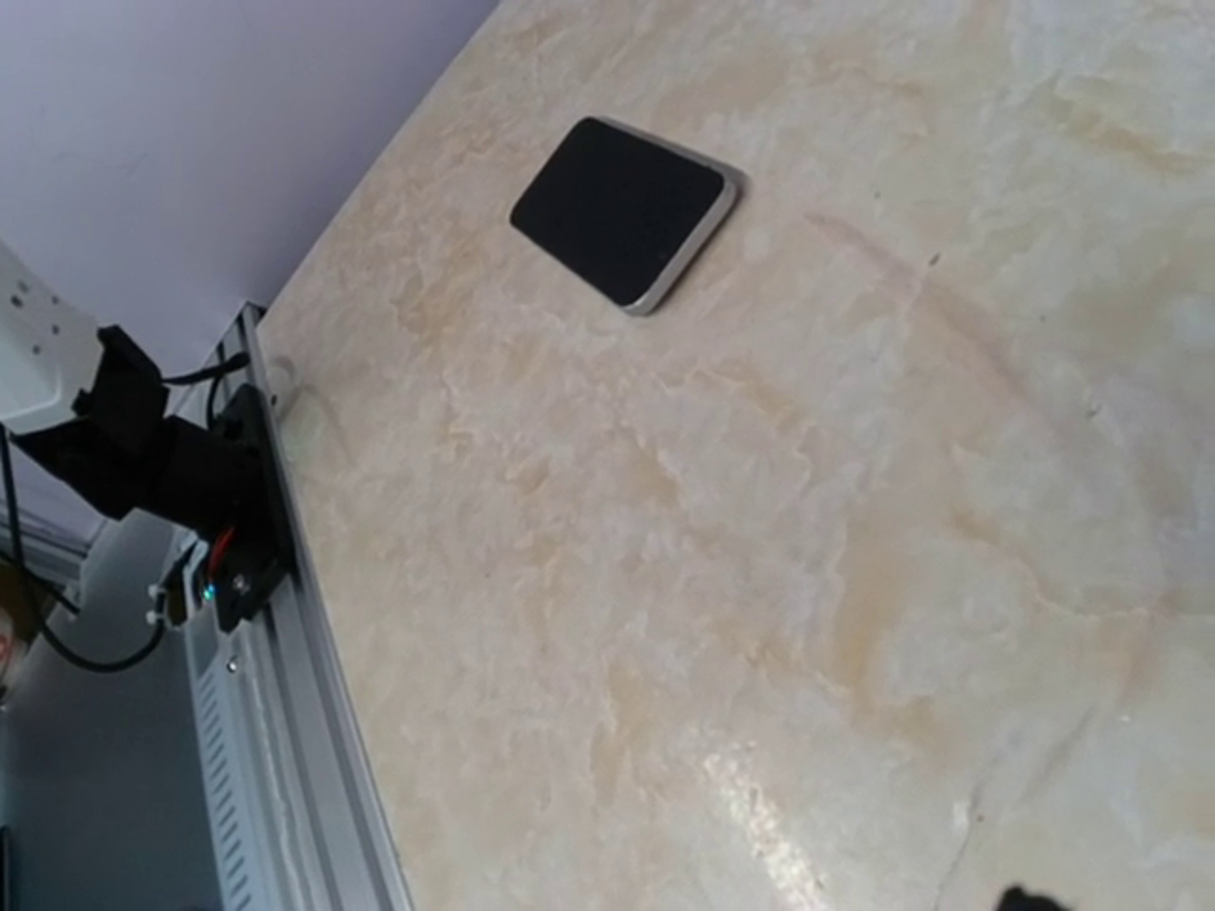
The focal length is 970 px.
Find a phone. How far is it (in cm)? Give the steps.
Position in the image: (621, 207)
Edges: (574, 270), (671, 144)
Apparent size = sqrt((671 - 574)**2 + (270 - 144)**2) = 159 px
Actual size ~ 7.2 cm
Distance from the camera = focal length * actual size / apparent size = 970 * 7.2 / 159 = 43.9 cm
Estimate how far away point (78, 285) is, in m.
0.705
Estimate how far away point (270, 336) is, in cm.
69.9
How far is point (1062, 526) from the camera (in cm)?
24.6
